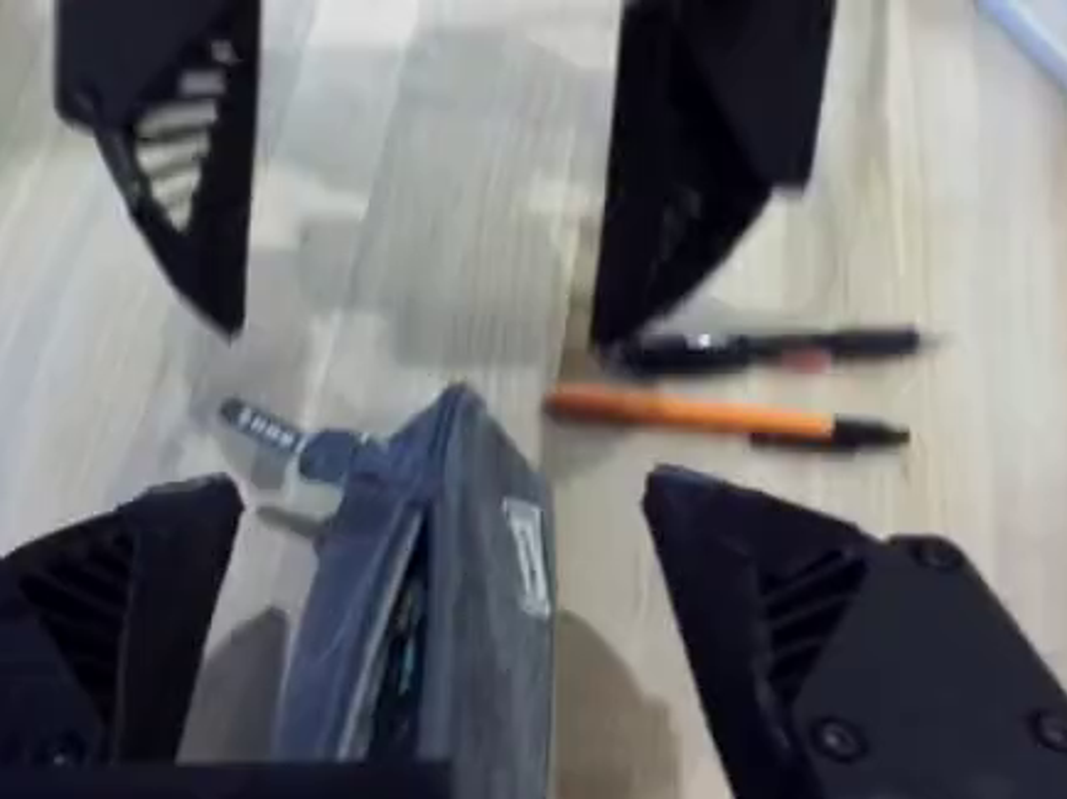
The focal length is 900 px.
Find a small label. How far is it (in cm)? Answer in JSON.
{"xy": [522, 515], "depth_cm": 29.5}
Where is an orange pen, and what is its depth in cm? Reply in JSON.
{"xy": [578, 401], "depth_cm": 35.3}
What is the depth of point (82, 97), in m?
0.222
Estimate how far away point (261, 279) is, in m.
0.369
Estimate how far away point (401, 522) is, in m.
0.245
